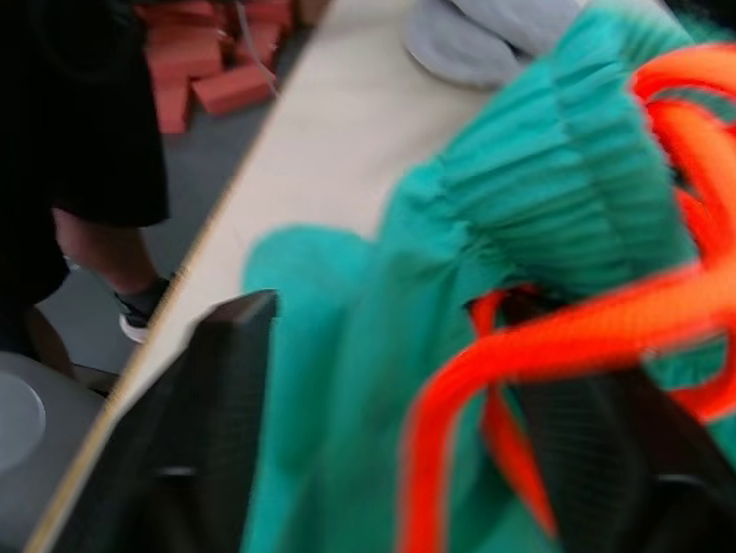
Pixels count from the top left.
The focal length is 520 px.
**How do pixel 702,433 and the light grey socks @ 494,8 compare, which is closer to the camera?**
pixel 702,433

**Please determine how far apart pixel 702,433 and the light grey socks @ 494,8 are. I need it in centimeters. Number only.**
24.9

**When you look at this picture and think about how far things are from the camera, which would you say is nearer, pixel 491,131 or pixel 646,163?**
pixel 646,163

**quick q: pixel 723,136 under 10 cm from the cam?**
Yes.

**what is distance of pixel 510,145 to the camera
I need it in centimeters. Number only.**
9.0

